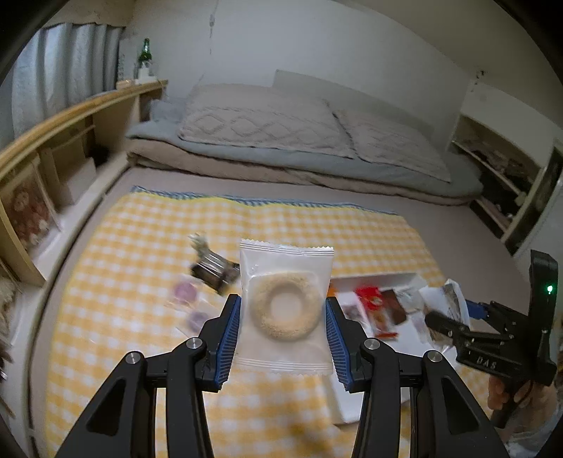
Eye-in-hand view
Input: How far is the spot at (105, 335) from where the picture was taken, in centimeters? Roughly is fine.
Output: The depth is 27 centimeters.
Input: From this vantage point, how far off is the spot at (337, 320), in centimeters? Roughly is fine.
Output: It's about 10 centimeters away.
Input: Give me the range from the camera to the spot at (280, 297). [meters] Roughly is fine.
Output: 0.12 meters from the camera.
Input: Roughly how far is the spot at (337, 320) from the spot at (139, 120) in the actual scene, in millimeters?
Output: It's about 947 millimeters.
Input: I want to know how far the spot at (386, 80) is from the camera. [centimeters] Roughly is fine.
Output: The camera is 93 centimeters from the spot at (386, 80).
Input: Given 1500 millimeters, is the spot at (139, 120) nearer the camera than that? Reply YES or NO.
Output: YES
